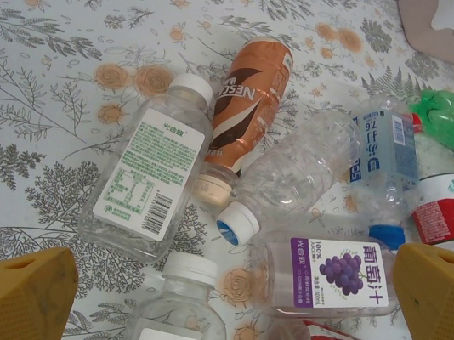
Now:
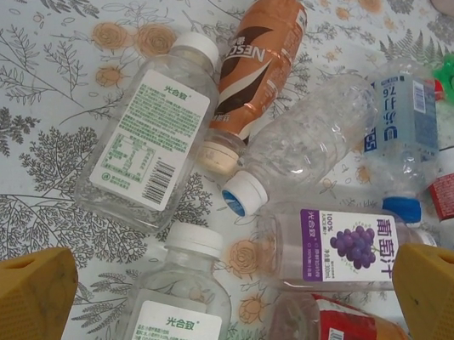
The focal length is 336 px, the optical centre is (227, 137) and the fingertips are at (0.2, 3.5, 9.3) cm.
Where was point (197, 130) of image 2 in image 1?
[193, 164]
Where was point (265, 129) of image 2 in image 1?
[256, 162]
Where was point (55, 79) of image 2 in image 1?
[60, 117]
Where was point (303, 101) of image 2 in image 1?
[292, 135]
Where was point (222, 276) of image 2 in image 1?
[217, 304]
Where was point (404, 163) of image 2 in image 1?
[387, 192]
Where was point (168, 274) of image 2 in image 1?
[165, 302]
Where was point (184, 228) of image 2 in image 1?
[181, 257]
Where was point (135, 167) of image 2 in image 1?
[135, 200]
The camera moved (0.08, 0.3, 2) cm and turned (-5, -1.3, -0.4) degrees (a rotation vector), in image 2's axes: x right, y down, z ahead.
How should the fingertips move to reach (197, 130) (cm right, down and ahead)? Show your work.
Match in image 1: (193, 164)
Lens distortion: small
Corrected for the turn = (193, 164) rotated by (5, 1.3, 0.4) degrees = (201, 134)
Shift in x = 201 − 197 = 4 px, too small to triangulate
Estimated depth ≈ 24.9 cm
Right of the camera = (x − centre x) × depth / focal length = (197 − 227) × 24.9 / 336 = -2.2 cm
Down from the camera = (y − centre y) × depth / focal length = (130 − 137) × 24.9 / 336 = -0.5 cm
Offset = (right, down, depth) − fingertips = (-2.2, -0.5, 24.9) − (0.2, 3.5, 9.3) = (-2.4, -4.0, 15.6) cm
Between the fingers? no
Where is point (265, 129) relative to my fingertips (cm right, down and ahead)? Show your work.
Match in image 1: (256, 162)
Lens distortion: small
Corrected for the turn = (256, 162) rotated by (5, 1.3, 0.4) degrees = (264, 133)
Shift in y = 133 − 129 = 4 px, too small to triangulate
Estimated depth ≈ 27.5 cm
Right of the camera = (x − centre x) × depth / focal length = (265 − 227) × 27.5 / 336 = 3.1 cm
Down from the camera = (y − centre y) × depth / focal length = (129 − 137) × 27.5 / 336 = -0.7 cm
Offset = (right, down, depth) − fingertips = (3.1, -0.7, 27.5) − (0.2, 3.5, 9.3) = (2.9, -4.2, 18.2) cm
Between the fingers? no
